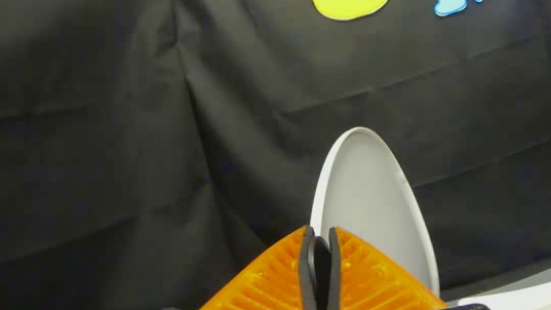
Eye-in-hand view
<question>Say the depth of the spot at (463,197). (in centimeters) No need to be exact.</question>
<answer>~95 centimeters</answer>
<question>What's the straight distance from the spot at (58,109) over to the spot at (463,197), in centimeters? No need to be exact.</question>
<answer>~118 centimeters</answer>
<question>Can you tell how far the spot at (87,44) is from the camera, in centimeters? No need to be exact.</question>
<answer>~73 centimeters</answer>
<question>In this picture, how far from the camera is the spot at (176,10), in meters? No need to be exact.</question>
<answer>~1.02 meters</answer>
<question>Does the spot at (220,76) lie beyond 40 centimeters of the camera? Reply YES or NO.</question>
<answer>YES</answer>
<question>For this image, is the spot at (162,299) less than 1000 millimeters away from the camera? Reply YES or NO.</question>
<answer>YES</answer>
